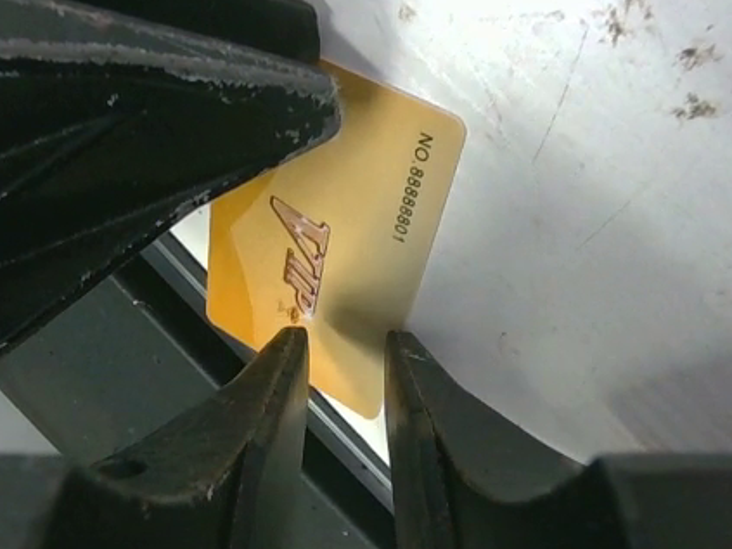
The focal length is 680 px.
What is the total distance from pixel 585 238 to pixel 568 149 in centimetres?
1.6

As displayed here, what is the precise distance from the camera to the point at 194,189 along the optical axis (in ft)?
0.356

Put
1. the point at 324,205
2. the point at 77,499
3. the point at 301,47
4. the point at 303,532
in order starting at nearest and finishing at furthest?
the point at 77,499 < the point at 301,47 < the point at 324,205 < the point at 303,532

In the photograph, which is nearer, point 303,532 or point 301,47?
point 301,47

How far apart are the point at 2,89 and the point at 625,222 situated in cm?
9.0

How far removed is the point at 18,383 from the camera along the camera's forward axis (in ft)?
0.933

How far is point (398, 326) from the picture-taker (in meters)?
0.148

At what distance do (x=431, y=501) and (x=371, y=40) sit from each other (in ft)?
0.251

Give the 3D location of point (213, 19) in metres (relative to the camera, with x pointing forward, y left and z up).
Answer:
(0.107, 0.024, 0.041)

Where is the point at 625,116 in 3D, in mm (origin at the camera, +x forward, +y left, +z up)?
(100, -38, 23)

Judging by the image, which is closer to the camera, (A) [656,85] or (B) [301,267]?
(A) [656,85]

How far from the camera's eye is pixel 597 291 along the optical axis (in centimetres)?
11.8

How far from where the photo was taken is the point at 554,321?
12.6cm

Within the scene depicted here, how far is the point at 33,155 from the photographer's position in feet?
0.285

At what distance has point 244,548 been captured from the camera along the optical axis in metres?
0.067

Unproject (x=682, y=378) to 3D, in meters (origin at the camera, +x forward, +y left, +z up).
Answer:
(0.118, -0.055, -0.018)

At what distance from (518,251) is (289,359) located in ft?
0.148

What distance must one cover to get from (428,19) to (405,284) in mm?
54

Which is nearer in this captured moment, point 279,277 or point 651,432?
point 651,432

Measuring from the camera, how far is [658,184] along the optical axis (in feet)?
0.337

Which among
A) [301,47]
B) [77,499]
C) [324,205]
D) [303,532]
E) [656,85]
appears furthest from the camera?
[303,532]

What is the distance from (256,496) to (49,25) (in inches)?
2.26

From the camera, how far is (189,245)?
175 mm
